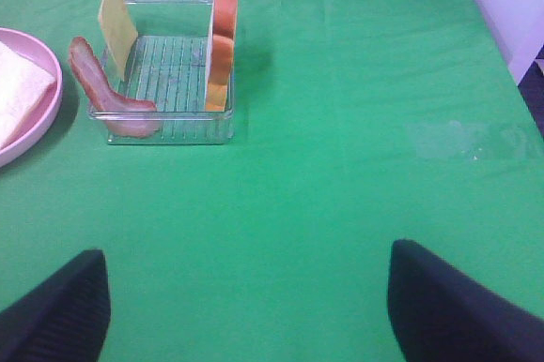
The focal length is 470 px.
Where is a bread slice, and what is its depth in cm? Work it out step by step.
Position in the image: (223, 20)
Edge pixels: (209, 32), (234, 34)
Apparent size = sqrt((234 - 209)**2 + (34 - 32)**2) = 25 px
Real size ~ 2.2 cm
Depth = focal length * real size / apparent size = 470 * 2.2 / 25 = 41.4 cm
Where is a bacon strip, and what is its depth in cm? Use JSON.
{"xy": [85, 65], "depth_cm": 42.3}
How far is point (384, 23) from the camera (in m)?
0.59
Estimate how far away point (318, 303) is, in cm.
36.0
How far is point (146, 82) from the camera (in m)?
0.52
